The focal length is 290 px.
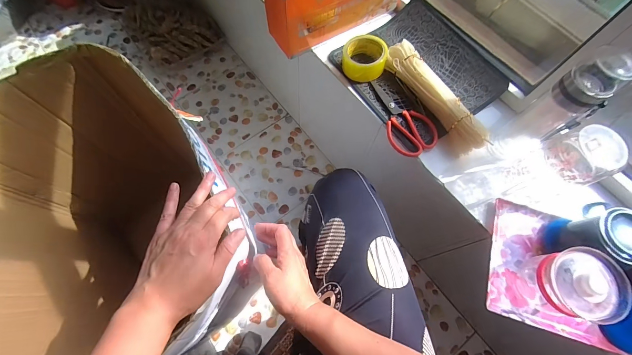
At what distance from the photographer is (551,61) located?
0.681 m

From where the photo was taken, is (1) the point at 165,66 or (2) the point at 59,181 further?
(1) the point at 165,66

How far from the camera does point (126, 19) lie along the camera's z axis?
1209mm

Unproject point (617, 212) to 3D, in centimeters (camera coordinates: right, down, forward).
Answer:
(45.4, 5.3, 44.4)

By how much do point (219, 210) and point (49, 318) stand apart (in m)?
0.377

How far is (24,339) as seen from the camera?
1.335 ft

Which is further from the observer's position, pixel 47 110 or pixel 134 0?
pixel 134 0

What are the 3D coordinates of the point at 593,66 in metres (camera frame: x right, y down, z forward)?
(0.377, -0.150, 0.400)

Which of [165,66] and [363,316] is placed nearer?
[363,316]

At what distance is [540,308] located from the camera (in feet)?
1.583

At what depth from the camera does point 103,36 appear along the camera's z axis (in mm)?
1213

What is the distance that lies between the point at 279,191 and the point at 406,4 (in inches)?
24.81

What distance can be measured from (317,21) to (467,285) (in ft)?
2.562

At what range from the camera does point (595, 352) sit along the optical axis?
0.490 m

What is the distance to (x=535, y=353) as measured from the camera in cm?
67.2

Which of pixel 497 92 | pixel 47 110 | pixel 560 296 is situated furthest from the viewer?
pixel 497 92

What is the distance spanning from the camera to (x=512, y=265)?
516 millimetres

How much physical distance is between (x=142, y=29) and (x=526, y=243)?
139.1 cm

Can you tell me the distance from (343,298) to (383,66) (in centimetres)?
48.6

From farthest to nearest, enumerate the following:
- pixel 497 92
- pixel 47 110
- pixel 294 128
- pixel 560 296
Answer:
1. pixel 294 128
2. pixel 497 92
3. pixel 47 110
4. pixel 560 296

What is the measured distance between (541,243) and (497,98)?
1.032 feet

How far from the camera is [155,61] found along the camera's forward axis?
45.34 inches

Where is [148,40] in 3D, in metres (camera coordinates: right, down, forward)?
(-0.645, -0.529, 1.135)
